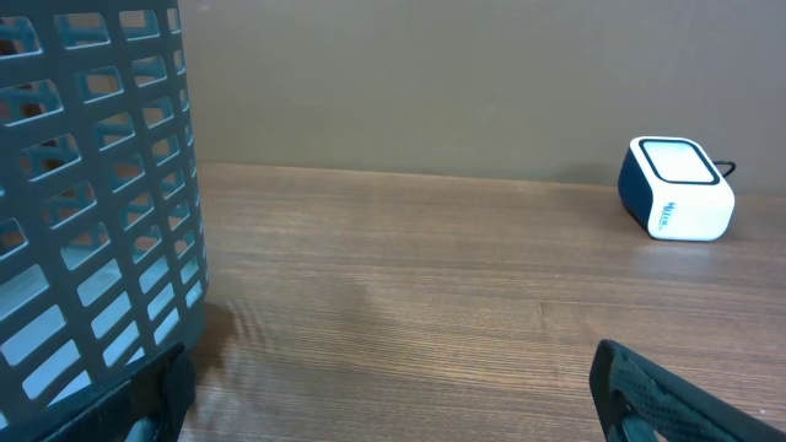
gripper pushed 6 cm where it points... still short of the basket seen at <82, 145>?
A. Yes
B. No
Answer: A
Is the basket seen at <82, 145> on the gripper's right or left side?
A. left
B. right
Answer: A
